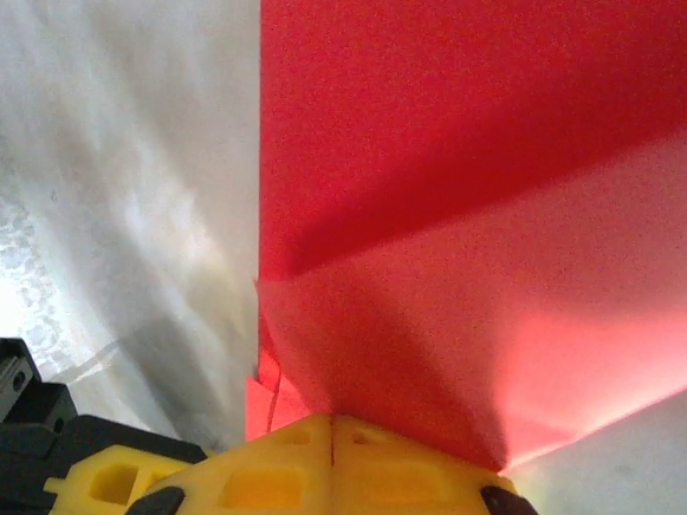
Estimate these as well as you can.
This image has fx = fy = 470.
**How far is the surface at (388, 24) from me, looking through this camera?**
Estimated at 5.9 centimeters.

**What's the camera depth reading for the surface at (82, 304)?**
Roughly 19.3 centimeters.

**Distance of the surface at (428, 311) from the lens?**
The depth is 6.9 centimeters.

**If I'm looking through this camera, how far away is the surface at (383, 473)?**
Close to 7.0 centimeters.

